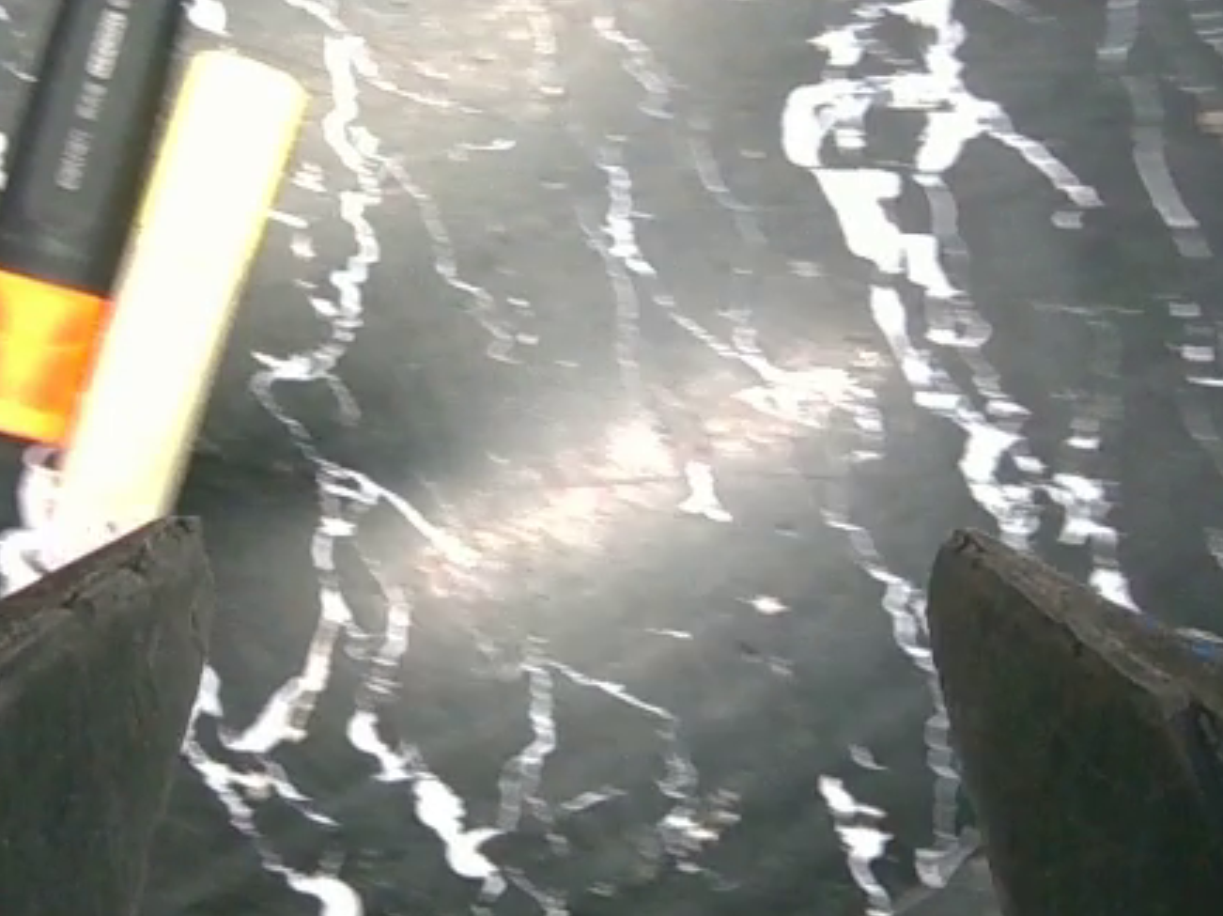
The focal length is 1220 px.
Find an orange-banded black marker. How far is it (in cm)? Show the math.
Pixel: (29, 322)
Edge pixels: (6, 172), (134, 214)
Apparent size = sqrt((134 - 6)^2 + (214 - 172)^2) = 135 px
True size ≈ 2.6 cm
Distance = focal length * true size / apparent size = 1220 * 2.6 / 135 = 23.5 cm
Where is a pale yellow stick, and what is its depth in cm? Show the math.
Pixel: (229, 136)
Edge pixels: (115, 292), (228, 330)
Apparent size = sqrt((228 - 115)^2 + (330 - 292)^2) = 119 px
True size ≈ 2.4 cm
Distance = focal length * true size / apparent size = 1220 * 2.4 / 119 = 24.6 cm
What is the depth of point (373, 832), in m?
0.296
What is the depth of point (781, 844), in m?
0.325
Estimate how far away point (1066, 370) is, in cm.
33.7
